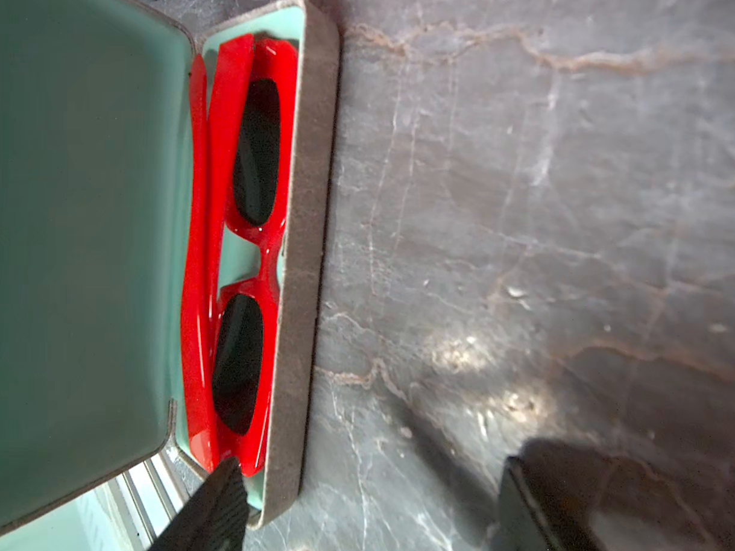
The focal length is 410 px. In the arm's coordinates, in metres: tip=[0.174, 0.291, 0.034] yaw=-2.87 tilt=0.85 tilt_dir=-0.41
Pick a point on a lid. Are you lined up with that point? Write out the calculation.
Lid: at (72, 66)
Going straight down, the gripper lands at: (426, 452)
Error right in the image ≈ -0.087 m
Error up in the image ≈ 0.105 m
Image right, in the arm's axes = (cos(yaw), sin(yaw)) = (cos(-2.87), sin(-2.87)) = (-0.963, -0.268)
Image up, in the arm's axes = (-sin(yaw), cos(yaw)) = (0.268, -0.963)
Move = error right × image right + error up × image up = -0.087 × (-0.963, -0.268) + 0.105 × (0.268, -0.963) = (0.112, -0.078) m
Goal = tip + move = (0.174, 0.291) + (0.112, -0.078) = (0.286, 0.213) m
Distance to move = √(0.112² + (-0.078)²) = 0.136 m
Lined up (within 0.02 m)? 0.136 ≥ 0.02, so no
